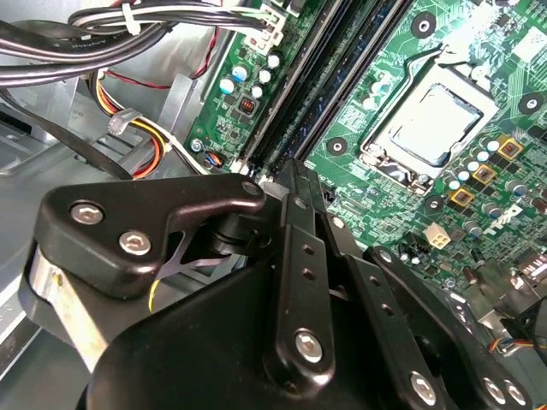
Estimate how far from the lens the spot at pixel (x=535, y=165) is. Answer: ~0.200 metres.
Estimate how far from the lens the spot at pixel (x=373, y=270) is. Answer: ~0.102 metres.
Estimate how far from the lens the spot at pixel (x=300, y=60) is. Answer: ~0.166 metres.
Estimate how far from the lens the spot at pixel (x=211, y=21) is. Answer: ~0.131 metres.
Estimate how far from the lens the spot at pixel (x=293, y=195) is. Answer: ~0.128 metres.
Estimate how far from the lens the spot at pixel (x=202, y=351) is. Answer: ~0.062 metres.
